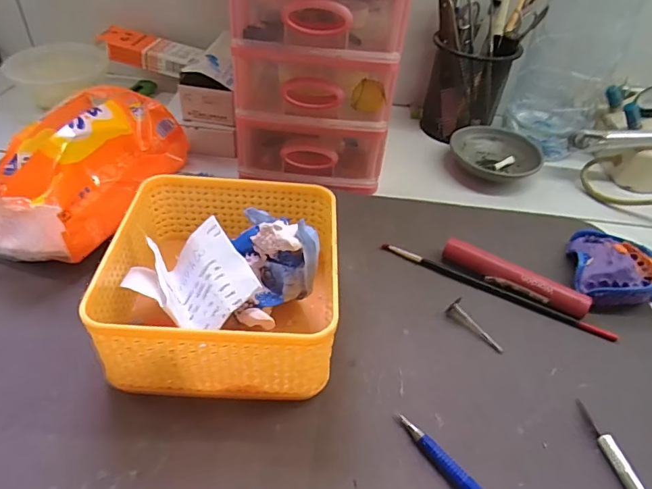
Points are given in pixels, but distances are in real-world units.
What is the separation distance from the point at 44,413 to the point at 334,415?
0.522 ft

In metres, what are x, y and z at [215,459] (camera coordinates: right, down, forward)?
(-0.058, 0.112, 0.241)

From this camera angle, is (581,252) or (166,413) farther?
(581,252)

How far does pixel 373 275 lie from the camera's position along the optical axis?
0.346 meters

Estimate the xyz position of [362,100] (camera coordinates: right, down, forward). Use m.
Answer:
(0.030, -0.117, 0.376)

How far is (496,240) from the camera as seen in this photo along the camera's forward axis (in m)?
0.396

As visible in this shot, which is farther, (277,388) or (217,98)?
(217,98)

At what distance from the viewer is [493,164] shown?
1.519ft

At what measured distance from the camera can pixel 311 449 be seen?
249mm

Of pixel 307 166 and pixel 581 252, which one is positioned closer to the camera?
pixel 581 252

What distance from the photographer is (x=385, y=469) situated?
0.244 metres

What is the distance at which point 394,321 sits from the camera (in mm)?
318

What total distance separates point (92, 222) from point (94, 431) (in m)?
0.148

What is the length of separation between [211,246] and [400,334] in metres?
0.137

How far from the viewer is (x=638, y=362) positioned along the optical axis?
0.998 ft

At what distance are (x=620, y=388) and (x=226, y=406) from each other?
0.242 meters

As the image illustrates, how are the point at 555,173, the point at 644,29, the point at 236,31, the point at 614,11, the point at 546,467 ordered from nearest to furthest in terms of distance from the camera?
the point at 546,467
the point at 236,31
the point at 614,11
the point at 555,173
the point at 644,29

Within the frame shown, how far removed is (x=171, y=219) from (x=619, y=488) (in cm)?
32.1

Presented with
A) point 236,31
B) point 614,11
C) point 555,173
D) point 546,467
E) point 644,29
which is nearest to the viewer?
point 546,467

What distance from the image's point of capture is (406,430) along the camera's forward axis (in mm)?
260

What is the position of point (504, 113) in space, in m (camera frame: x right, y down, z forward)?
(0.195, -0.144, 0.507)

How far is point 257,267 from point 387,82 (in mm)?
184

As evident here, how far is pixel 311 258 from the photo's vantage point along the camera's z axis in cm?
27.1
